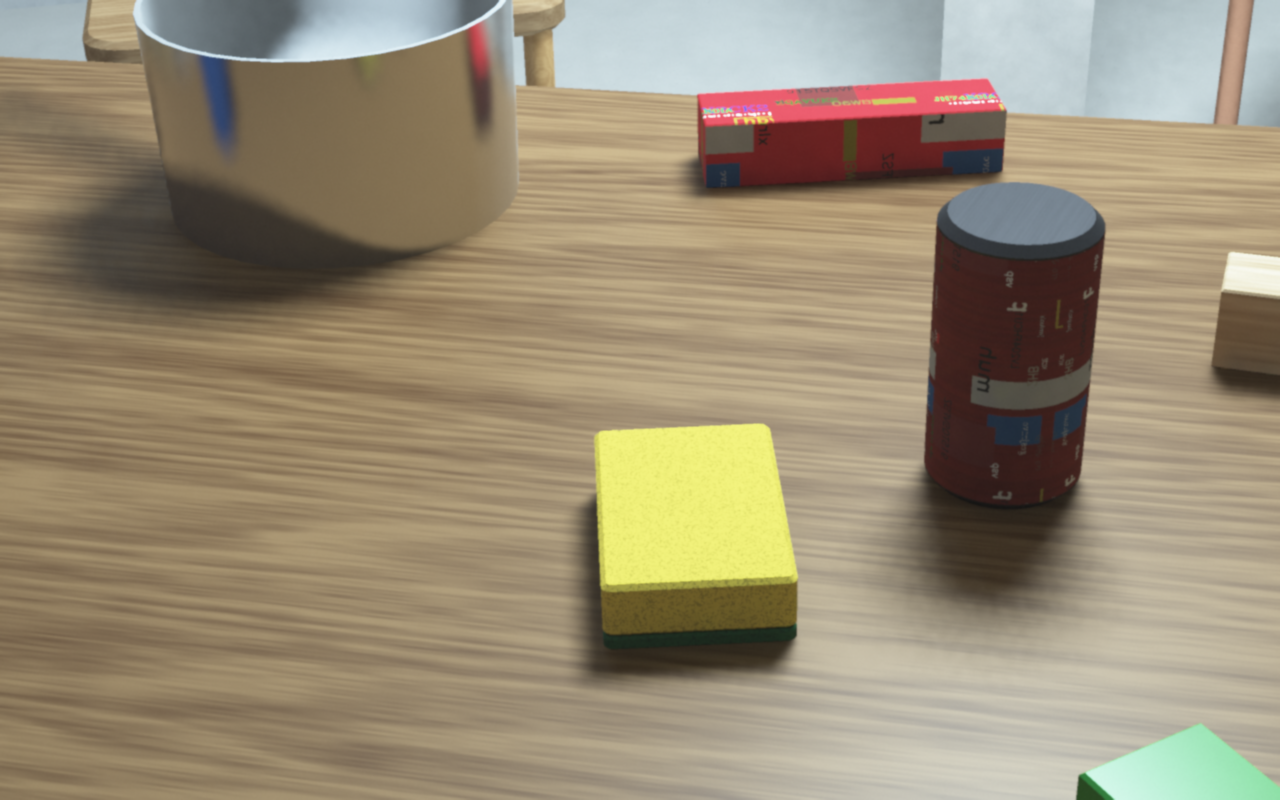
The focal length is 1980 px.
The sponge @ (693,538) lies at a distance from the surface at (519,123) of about 19.5 inches.
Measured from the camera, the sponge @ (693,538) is 29.9 inches away.
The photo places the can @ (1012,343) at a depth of 30.6 inches.
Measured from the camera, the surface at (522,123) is 46.9 inches away.
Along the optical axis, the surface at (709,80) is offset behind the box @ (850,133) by 70.2 inches.
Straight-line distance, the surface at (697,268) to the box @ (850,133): 5.4 inches.
